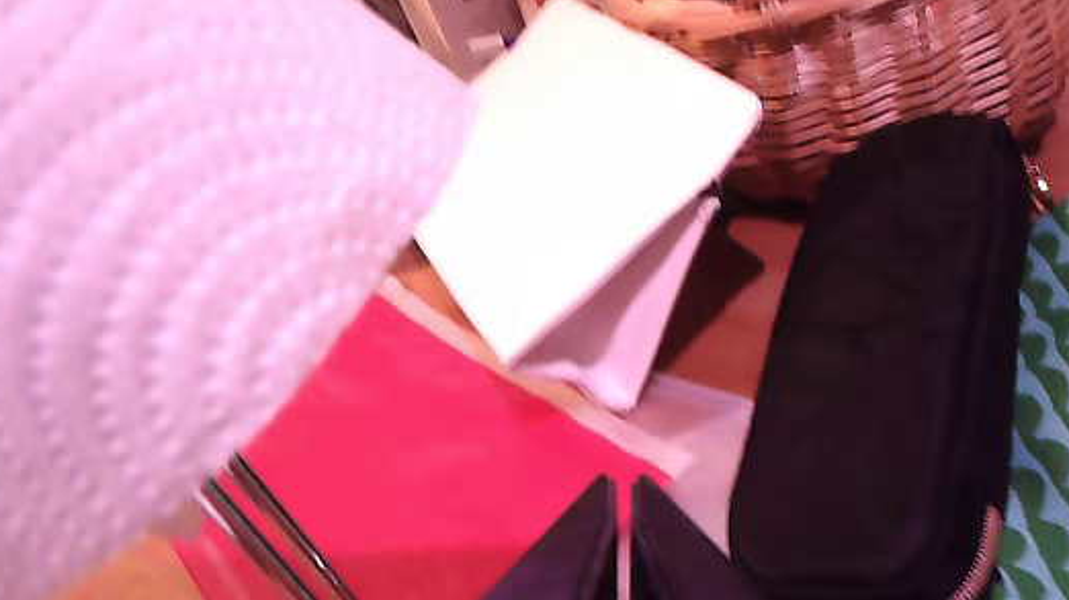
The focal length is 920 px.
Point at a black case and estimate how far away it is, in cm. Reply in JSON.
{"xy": [869, 498], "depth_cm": 26.9}
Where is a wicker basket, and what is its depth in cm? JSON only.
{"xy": [951, 23], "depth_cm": 38.8}
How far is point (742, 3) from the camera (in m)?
0.395
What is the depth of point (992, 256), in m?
0.325
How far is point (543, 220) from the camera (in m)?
0.406
